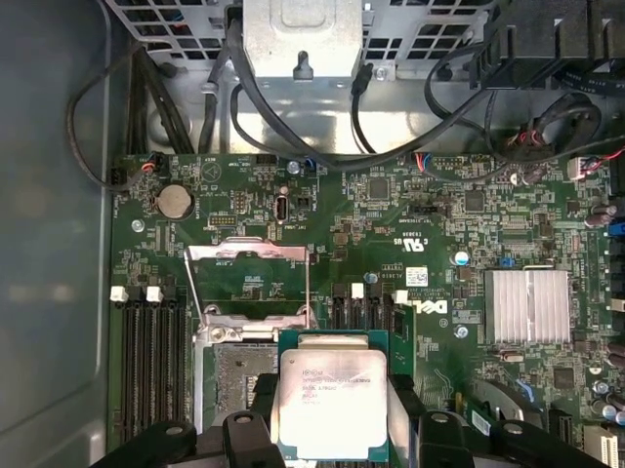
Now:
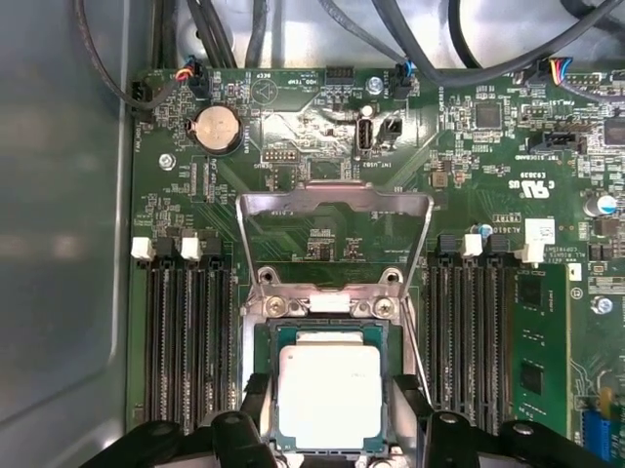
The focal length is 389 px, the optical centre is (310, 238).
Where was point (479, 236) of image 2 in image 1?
[361, 283]
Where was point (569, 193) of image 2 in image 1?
[439, 247]
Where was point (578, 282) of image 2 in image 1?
[445, 314]
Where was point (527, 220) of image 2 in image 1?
[407, 268]
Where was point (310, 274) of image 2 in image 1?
[244, 310]
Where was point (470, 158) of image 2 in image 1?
[364, 221]
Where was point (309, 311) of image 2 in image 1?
[242, 337]
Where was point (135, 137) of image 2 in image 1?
[113, 207]
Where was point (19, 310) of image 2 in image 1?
[31, 346]
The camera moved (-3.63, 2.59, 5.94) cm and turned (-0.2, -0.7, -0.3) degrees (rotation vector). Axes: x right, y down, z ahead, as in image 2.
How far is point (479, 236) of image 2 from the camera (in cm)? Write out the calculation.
Match in image 1: (361, 283)
Lens distortion: small
Corrected for the turn = (361, 283) rotated by (0.2, 0.7, 0.3) degrees = (366, 282)
Disparity in x = 366 - 479 = -113 px
Pixels from centre = 366 - 310 = 56 px
Depth = (focal length * move right - pixels from centre * move ahead) / disparity = (389 * (-3.63) - 56 * 5.94) / (-113) = (-1412.07 - 332.64) / (-113) = -1744.71 / (-113) = 15.4 cm
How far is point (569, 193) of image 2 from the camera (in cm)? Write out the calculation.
Match in image 1: (439, 247)
Lens distortion: small
Corrected for the turn = (439, 247) rotated by (0.2, 0.7, 0.3) degrees = (444, 246)
Disparity in x = 444 - 569 = -125 px
Pixels from centre = 444 - 310 = 134 px
Depth = (focal length * move right - pixels from centre * move ahead) / disparity = (389 * (-3.63) - 134 * 5.94) / (-125) = (-1412.07 - 795.96) / (-125) = -2208.03 / (-125) = 17.7 cm
